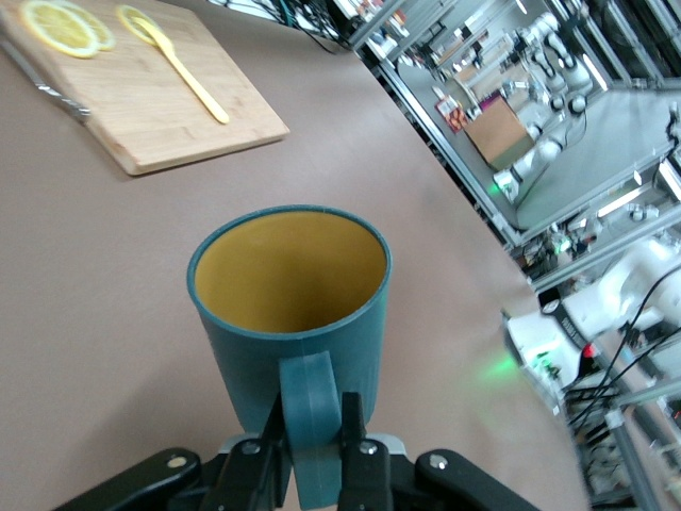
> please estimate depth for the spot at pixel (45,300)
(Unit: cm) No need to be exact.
Somewhere near 27 cm.
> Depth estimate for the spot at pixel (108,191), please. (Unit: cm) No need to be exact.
35 cm, roughly.
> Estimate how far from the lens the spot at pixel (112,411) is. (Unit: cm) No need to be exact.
It's about 26 cm away.
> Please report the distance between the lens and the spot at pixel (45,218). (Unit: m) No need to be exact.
Looks like 0.30 m.
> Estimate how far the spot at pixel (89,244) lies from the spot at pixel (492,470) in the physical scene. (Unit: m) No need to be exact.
I get 0.58 m.
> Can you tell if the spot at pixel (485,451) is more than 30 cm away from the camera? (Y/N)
Y
